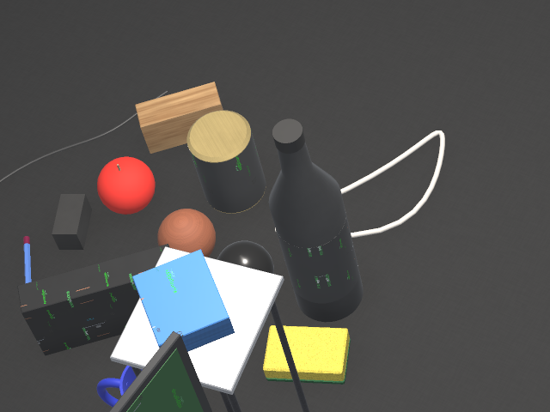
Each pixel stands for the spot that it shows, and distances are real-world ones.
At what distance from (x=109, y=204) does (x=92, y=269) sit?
14.1 cm

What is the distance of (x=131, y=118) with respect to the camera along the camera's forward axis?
2064mm

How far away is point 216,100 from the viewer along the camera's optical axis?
199.0cm

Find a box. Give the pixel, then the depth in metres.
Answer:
[184,301], 1.500 metres

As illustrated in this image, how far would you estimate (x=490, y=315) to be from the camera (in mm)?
1822

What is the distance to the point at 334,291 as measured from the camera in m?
1.803

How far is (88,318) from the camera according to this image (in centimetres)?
184.6

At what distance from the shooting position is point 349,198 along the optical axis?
194.3cm

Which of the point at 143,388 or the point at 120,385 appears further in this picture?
the point at 120,385

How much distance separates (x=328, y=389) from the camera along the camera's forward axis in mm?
1802

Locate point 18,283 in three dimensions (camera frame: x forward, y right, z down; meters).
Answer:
(1.951, -0.300, 0.091)

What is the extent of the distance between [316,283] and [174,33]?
1.625 ft

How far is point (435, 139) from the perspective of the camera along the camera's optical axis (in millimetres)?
1971

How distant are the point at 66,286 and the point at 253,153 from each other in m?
0.263

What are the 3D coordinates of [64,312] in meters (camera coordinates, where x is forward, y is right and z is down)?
(1.828, -0.231, 0.117)

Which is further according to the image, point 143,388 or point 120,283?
point 120,283

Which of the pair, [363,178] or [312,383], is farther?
[363,178]

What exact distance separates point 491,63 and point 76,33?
1.778 ft
